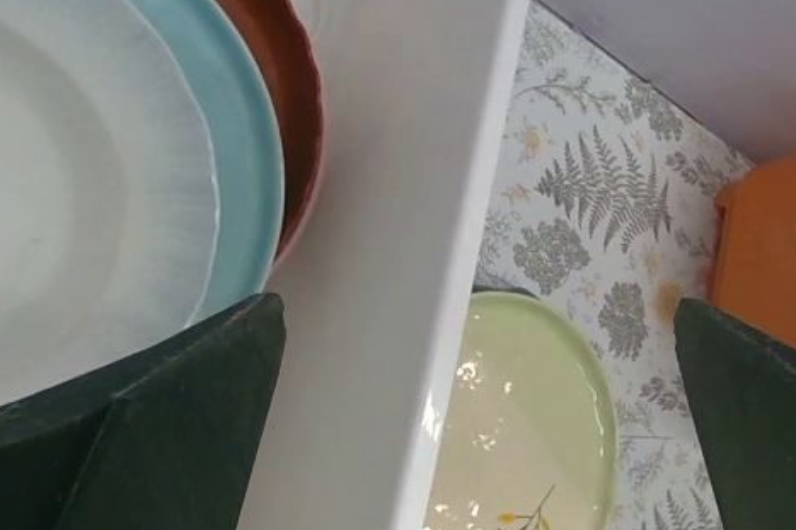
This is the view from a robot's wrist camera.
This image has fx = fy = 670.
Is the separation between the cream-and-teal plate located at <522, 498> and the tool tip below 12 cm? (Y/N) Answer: N
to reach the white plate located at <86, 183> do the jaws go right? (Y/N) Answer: N
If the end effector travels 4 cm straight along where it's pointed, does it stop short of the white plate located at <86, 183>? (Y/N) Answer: Y
